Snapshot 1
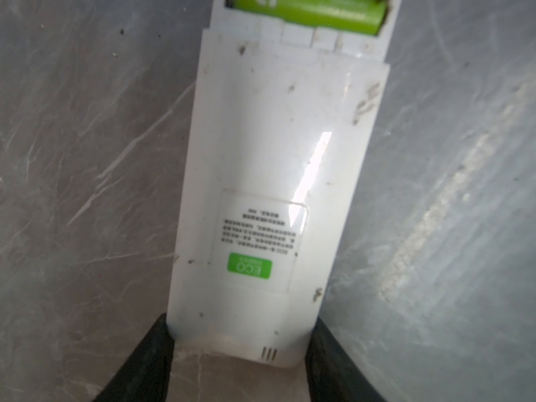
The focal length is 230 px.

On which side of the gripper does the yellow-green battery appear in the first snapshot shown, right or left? right
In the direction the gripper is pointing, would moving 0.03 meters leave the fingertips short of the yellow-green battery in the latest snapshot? no
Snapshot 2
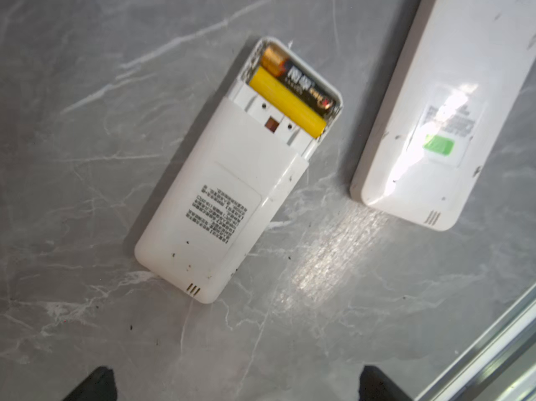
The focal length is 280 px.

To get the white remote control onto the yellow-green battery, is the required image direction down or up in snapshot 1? up
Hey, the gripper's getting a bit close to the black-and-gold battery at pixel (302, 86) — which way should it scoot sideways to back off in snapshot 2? left
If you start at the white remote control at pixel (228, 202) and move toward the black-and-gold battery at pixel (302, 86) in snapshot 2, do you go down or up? up
